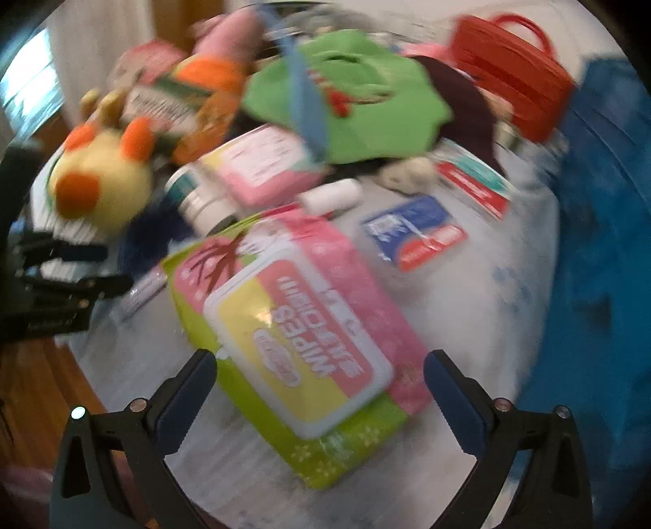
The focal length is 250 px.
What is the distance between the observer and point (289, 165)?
0.188m

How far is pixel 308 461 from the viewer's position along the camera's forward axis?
0.399 feet

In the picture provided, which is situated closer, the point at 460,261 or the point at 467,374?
the point at 467,374

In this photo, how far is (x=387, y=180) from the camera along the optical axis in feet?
0.722

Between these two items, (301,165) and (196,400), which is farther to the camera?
(301,165)

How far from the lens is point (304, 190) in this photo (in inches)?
7.73

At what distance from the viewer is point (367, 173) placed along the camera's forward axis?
0.242 meters

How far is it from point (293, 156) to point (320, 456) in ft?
0.715

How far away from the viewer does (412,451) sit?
0.146m

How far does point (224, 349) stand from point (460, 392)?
11.9cm

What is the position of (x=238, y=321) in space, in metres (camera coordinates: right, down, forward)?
(-0.046, 0.024, 0.133)

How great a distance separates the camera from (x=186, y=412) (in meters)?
0.076

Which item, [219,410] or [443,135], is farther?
[443,135]

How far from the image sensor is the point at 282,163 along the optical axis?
18.7cm

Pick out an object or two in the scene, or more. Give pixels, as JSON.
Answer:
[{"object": "blue plastic crate", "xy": [601, 244]}]

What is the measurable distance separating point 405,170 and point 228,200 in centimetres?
15.6

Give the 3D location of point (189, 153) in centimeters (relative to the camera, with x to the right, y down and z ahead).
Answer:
(-13.5, -12.8, 21.1)

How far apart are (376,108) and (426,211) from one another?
0.111 m
